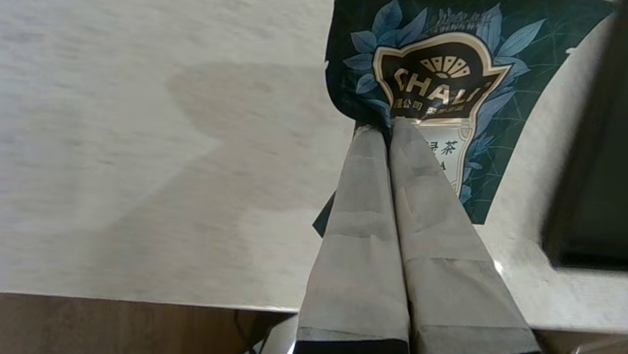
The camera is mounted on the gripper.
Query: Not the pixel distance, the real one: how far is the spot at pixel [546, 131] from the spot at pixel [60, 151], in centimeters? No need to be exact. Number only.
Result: 23
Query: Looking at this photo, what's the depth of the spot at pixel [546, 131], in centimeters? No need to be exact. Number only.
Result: 22
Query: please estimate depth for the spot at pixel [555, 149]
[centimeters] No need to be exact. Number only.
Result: 23
